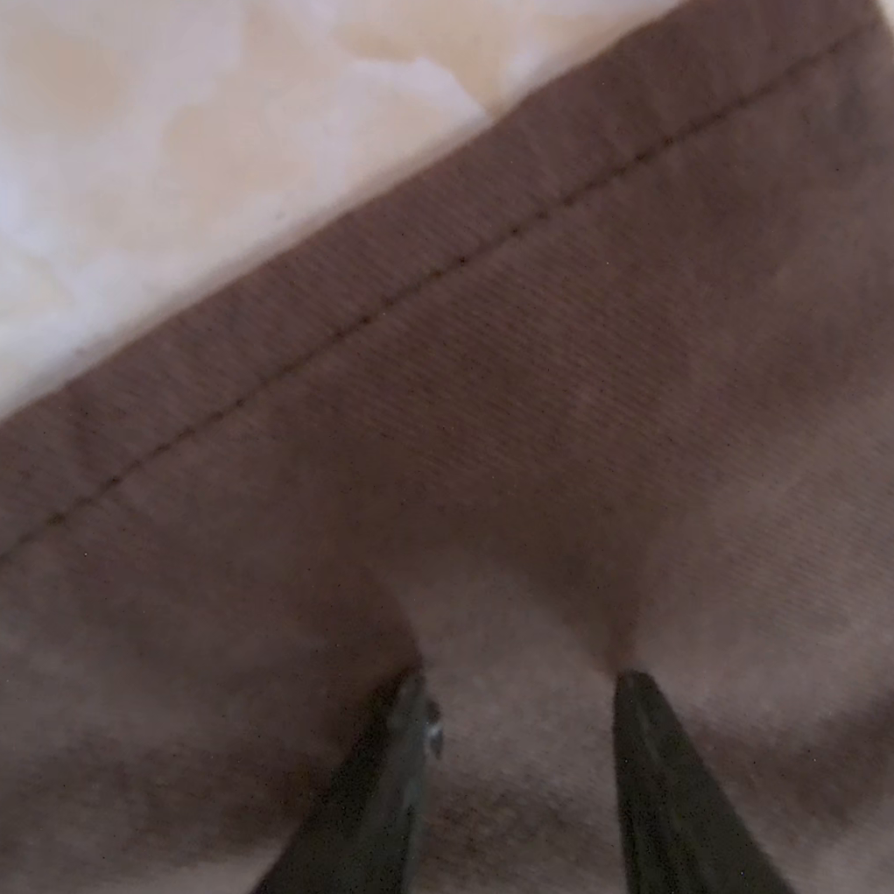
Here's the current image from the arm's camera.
Operator: Measure the gap from the fingertips to the stitched hem located at x=497, y=242. In m, please. Round it.
Robot: 0.07 meters
